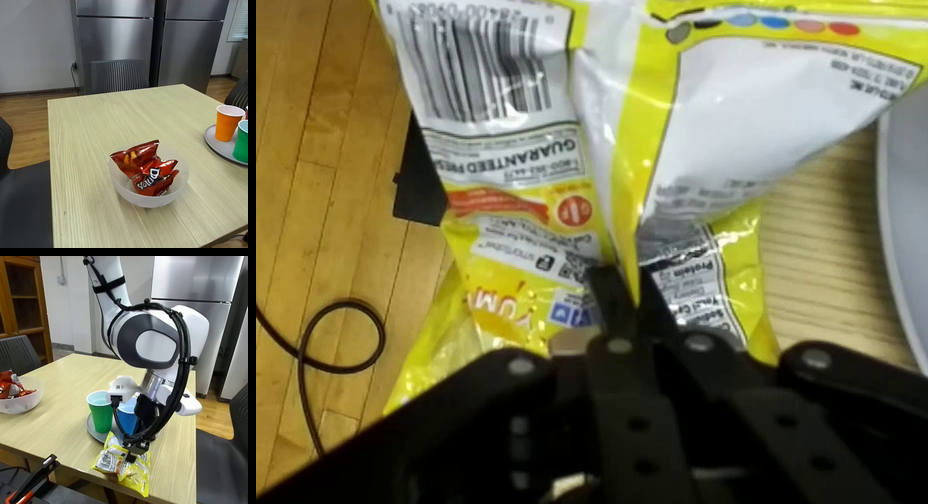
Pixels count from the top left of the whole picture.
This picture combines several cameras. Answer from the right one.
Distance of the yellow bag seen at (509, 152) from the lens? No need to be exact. 0.15 meters
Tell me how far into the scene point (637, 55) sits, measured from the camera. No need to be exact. 0.14 meters
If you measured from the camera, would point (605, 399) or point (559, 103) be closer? Point (605, 399)
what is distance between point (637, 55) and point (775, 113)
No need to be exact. 0.03 meters
